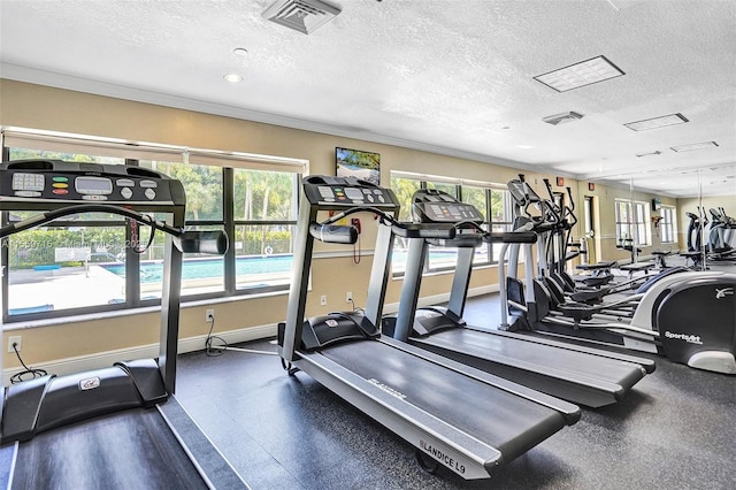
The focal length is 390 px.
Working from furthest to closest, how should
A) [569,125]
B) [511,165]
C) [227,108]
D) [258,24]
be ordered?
[511,165]
[569,125]
[227,108]
[258,24]

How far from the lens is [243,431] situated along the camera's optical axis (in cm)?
234

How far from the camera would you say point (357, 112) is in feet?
14.0

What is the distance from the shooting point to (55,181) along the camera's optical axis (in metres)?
2.03

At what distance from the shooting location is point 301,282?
297 centimetres

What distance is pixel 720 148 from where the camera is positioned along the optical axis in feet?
20.9

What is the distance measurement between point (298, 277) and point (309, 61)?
5.45 ft

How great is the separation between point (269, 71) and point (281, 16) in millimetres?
882

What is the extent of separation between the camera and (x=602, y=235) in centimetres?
932

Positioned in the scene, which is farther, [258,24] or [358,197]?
[358,197]

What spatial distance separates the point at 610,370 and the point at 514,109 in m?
2.85

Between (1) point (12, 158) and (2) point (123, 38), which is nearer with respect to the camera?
(2) point (123, 38)

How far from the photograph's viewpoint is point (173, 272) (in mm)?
2451

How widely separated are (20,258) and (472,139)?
5.25 metres

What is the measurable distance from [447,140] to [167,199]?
4.28 m

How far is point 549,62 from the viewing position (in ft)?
10.2

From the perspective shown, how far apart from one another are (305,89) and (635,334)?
12.3 feet

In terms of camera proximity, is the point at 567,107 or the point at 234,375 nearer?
the point at 234,375

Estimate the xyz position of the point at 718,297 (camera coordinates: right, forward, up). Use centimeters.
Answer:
(275, 309, -41)

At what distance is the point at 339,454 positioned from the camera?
6.82 ft

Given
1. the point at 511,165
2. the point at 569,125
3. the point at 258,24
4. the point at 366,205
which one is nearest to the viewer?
the point at 258,24

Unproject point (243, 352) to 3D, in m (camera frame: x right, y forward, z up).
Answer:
(-1.23, 3.88, -1.06)

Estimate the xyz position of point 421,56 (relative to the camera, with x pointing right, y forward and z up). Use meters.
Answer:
(0.40, 2.97, 1.42)
